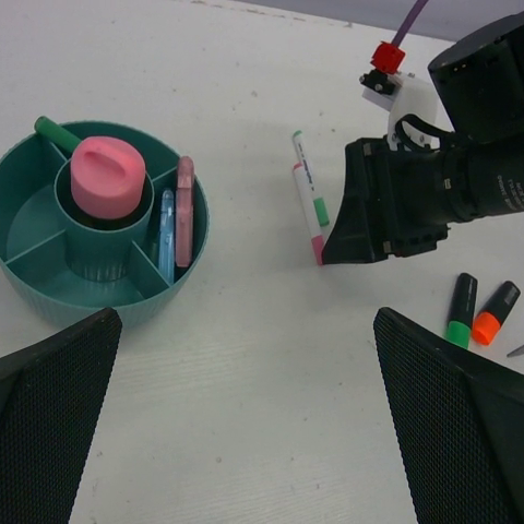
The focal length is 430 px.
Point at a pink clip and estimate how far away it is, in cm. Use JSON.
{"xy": [185, 169], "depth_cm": 30.9}
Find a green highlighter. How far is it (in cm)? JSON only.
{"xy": [461, 316], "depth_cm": 47.3}
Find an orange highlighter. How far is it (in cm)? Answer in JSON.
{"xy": [495, 311], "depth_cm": 49.4}
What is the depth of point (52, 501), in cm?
10.3
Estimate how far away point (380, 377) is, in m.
0.425
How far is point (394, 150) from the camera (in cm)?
33.1
